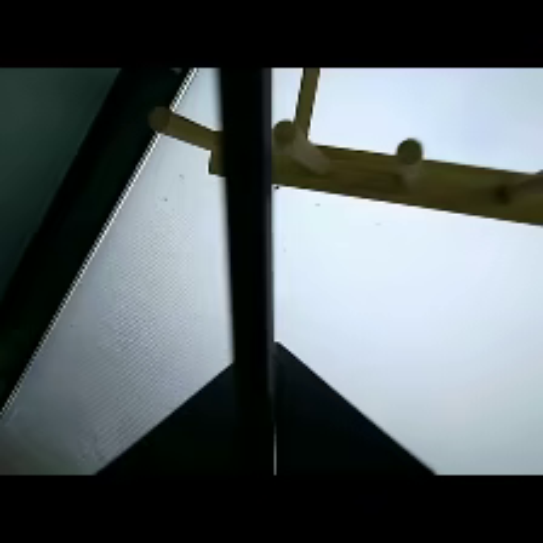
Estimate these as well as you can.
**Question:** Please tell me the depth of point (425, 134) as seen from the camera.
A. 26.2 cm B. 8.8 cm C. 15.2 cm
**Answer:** A

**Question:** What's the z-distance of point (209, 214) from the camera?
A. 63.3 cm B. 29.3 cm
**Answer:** B

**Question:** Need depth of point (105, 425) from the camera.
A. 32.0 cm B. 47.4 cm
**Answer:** A

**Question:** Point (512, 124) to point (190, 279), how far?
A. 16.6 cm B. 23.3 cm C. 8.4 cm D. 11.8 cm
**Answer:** A

